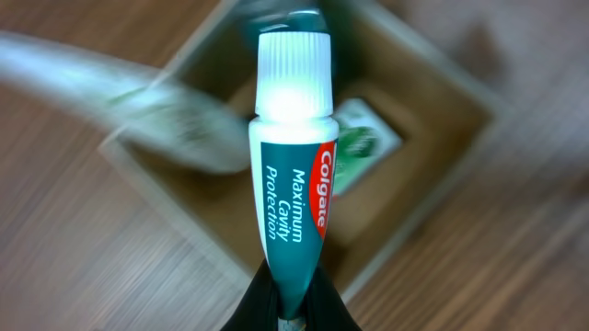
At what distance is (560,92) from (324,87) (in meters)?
0.317

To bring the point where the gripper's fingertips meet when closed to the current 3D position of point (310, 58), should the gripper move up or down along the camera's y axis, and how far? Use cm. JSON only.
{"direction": "up", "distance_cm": 5.6}

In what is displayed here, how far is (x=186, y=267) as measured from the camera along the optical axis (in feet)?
0.955

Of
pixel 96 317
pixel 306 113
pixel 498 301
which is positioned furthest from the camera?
pixel 96 317

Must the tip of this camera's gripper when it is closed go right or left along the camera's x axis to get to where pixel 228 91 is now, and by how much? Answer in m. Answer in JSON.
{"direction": "left", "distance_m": 0.062}

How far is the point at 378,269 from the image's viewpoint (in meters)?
0.274

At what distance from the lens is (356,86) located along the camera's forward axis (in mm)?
288

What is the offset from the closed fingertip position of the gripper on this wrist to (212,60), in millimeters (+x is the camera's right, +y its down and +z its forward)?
(-62, -114, 130)

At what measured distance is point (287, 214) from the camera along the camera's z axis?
0.222 feet

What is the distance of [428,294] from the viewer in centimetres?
26.8

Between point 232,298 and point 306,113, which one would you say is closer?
point 306,113

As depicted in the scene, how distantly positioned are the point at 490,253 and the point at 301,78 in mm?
285

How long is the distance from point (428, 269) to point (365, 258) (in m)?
0.057

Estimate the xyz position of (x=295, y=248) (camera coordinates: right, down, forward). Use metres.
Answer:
(0.000, 0.019, 0.070)

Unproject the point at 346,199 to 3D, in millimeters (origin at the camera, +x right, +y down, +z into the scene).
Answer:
(48, 31, 281)

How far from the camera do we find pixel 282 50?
0.061 metres

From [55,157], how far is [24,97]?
80 millimetres

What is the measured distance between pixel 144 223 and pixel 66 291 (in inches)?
4.20

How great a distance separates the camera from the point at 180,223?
11.62 inches

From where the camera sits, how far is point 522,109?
10.70 inches

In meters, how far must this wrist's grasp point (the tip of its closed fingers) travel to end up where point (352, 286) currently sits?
0.202

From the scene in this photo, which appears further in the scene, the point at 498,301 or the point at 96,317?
the point at 96,317

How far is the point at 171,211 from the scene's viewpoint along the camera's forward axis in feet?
0.975

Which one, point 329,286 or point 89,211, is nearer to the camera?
point 329,286

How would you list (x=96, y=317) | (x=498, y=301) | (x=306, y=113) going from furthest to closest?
(x=96, y=317)
(x=498, y=301)
(x=306, y=113)

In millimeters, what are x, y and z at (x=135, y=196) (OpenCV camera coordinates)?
(-162, 30, 302)

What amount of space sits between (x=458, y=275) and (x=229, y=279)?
211 millimetres
